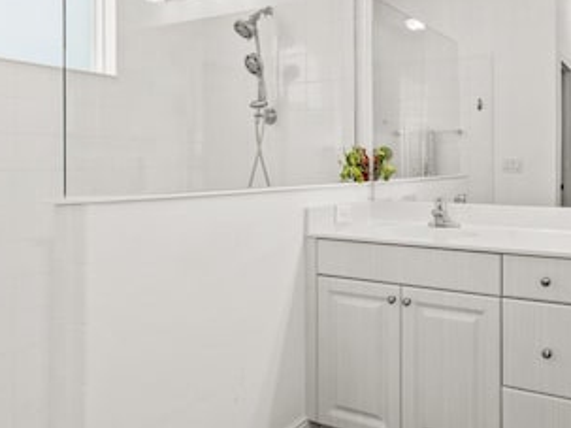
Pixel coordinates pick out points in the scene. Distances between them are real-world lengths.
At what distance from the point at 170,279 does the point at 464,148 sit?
135 cm

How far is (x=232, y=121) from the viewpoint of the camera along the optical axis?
1.90m

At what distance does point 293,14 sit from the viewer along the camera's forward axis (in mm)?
2198

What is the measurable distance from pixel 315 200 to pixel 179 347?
0.84 metres

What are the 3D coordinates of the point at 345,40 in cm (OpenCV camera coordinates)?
(30, -84, 256)

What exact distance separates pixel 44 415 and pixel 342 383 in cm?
136

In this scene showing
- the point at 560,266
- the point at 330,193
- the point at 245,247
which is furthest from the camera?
the point at 330,193

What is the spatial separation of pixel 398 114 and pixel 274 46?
724 millimetres

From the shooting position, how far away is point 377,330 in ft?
6.68

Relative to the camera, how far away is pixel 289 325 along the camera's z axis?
2.17m

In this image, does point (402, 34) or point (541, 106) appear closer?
point (541, 106)

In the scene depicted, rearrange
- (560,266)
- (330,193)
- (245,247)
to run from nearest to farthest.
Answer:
1. (560,266)
2. (245,247)
3. (330,193)

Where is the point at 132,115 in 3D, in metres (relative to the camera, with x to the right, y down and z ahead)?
(-0.41, -0.28, 1.58)

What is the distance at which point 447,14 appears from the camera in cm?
229

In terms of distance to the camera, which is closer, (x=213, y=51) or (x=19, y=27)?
(x=213, y=51)

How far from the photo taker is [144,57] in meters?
1.61

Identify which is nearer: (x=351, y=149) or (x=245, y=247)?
(x=245, y=247)

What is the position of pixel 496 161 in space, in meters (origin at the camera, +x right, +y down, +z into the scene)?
(0.90, -0.22, 2.20)

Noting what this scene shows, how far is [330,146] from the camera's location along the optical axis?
2449 millimetres

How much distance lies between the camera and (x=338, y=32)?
2504mm

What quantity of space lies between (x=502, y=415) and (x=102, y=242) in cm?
133

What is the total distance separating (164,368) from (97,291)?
0.35 m

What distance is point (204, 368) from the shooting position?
182cm
